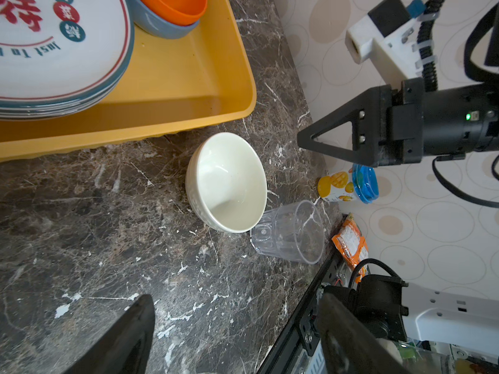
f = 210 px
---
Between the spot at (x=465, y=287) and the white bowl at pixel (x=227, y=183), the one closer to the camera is the white bowl at pixel (x=227, y=183).
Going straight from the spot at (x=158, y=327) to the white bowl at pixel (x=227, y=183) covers 181 millimeters.
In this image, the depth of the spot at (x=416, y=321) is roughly 319 millimeters.
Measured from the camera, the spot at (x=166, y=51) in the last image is 283 millimeters away.
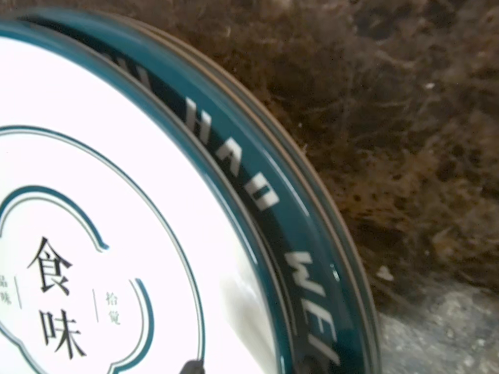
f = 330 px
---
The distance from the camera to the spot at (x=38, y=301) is 142 millimeters.
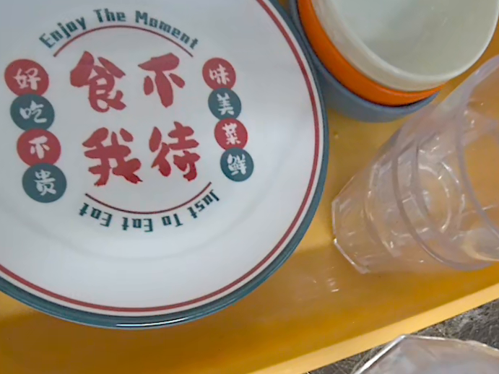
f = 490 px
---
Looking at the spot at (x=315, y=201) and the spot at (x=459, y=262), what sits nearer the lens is the spot at (x=459, y=262).
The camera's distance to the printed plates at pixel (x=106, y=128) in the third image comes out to 268 millimeters.
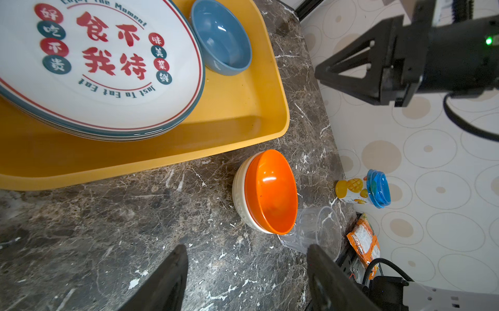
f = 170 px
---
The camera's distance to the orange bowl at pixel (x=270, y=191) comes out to 300 millimeters.
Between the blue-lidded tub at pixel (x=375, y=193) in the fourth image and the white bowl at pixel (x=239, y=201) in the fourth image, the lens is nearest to the white bowl.
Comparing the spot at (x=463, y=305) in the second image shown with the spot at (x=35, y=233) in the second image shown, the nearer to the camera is the spot at (x=463, y=305) in the second image shown.
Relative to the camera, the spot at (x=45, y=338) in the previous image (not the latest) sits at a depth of 255 millimeters.
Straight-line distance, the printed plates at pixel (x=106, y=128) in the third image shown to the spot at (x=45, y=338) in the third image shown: 104 millimeters.
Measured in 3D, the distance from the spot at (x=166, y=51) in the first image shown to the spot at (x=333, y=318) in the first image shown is 333 millimeters.
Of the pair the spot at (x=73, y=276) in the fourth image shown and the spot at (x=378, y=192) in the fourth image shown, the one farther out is the spot at (x=378, y=192) in the fourth image shown.
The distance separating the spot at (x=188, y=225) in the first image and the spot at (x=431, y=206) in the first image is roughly 620 millimeters.
